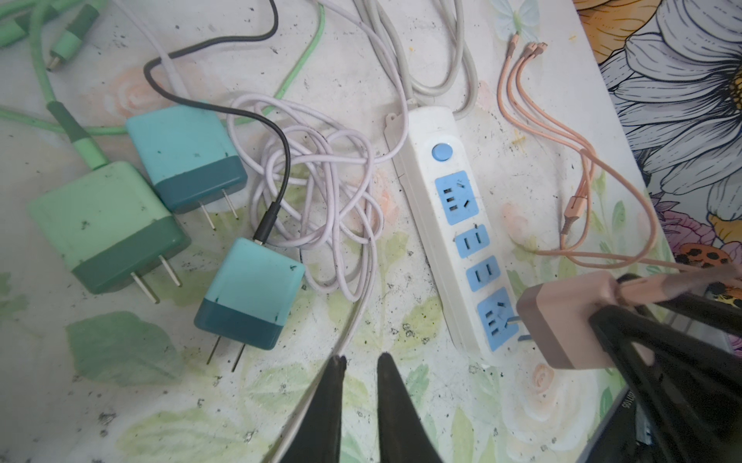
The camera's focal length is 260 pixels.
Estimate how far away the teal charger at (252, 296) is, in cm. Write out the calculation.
Real span ~ 4.0 cm
Endpoints: (214, 279), (288, 312)
Span in pixels = sqrt((288 - 214)**2 + (312 - 279)**2) = 81 px
Distance = focal length * real span / span in pixels = 260 * 4.0 / 81 = 12.8 cm
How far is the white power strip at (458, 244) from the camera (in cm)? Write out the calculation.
Real span ~ 17.4 cm
Endpoints: (414, 109), (494, 351)
Span in pixels = sqrt((494 - 414)**2 + (351 - 109)**2) = 255 px
Distance = focal length * real span / span in pixels = 260 * 17.4 / 255 = 17.7 cm
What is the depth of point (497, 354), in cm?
18.7
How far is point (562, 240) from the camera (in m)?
0.29
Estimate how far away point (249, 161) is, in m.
0.15
